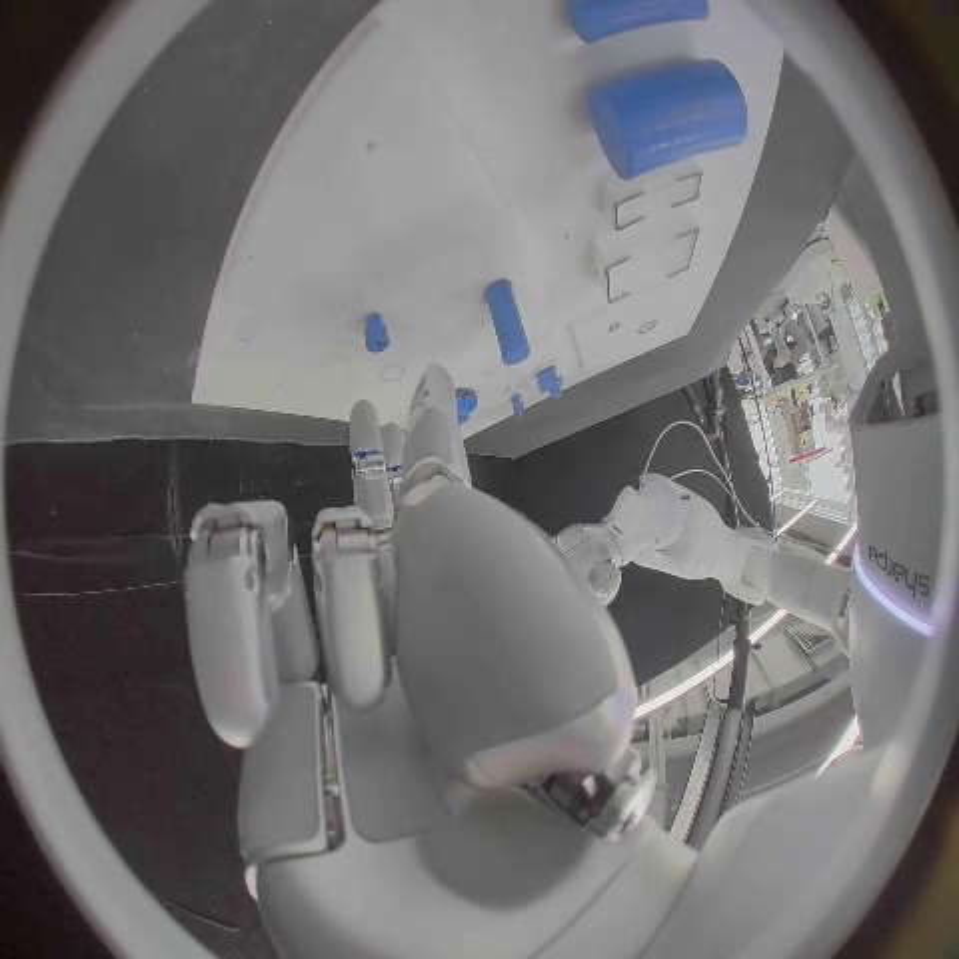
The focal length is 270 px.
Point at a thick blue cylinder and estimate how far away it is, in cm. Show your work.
Position in the image: (514, 348)
Opposite edges: (496, 283), (518, 362)
Apparent size = sqrt((518 - 496)**2 + (362 - 283)**2) = 82 px
Physical size ~ 4.1 cm
Depth = focal length * physical size / apparent size = 270 * 4.1 / 82 = 13.5 cm
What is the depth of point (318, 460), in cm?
71.7
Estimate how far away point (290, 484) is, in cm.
64.6
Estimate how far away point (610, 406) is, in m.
0.590
